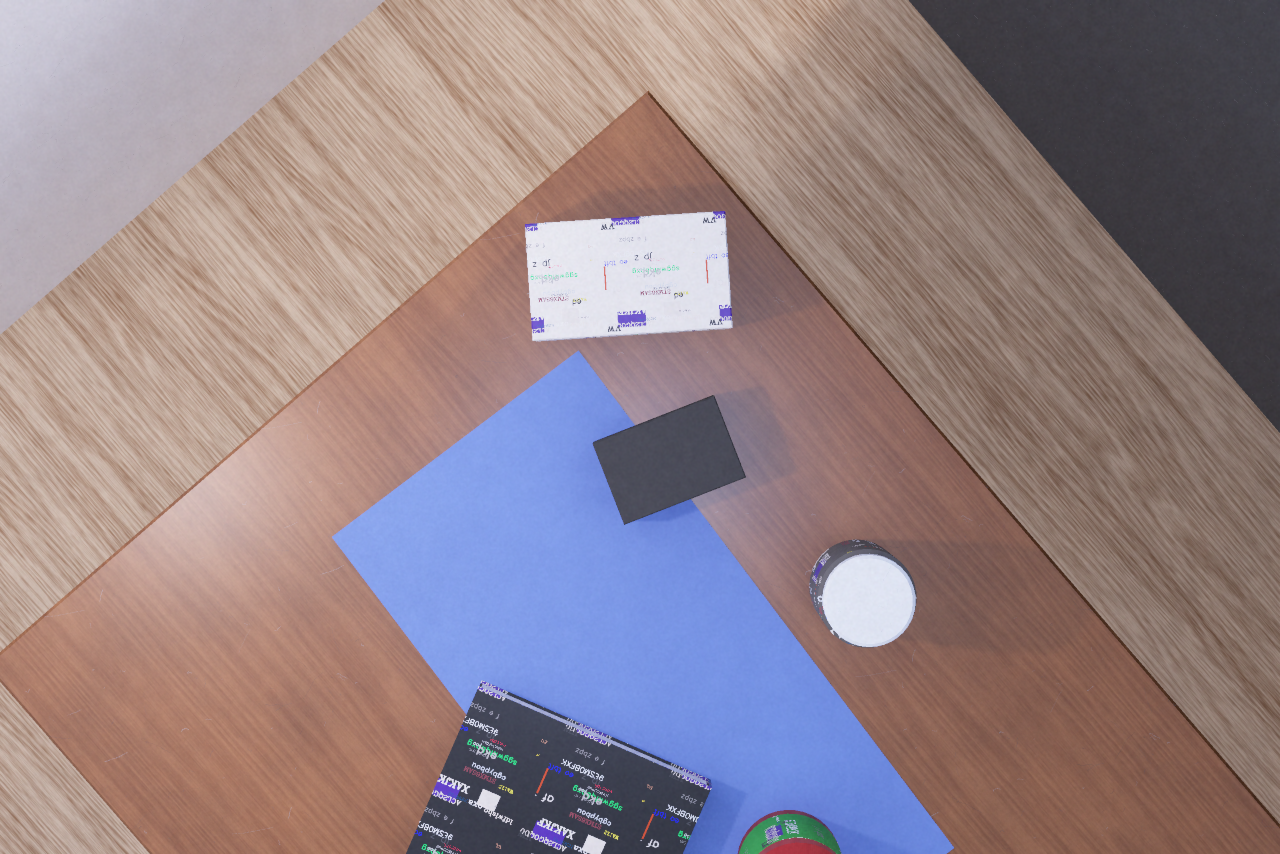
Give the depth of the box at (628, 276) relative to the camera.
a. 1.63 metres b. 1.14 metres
a

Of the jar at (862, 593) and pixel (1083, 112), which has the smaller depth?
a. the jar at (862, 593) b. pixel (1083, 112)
a

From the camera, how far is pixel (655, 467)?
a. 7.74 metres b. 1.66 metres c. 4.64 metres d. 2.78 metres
b

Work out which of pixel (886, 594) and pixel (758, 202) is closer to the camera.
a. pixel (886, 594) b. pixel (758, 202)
a

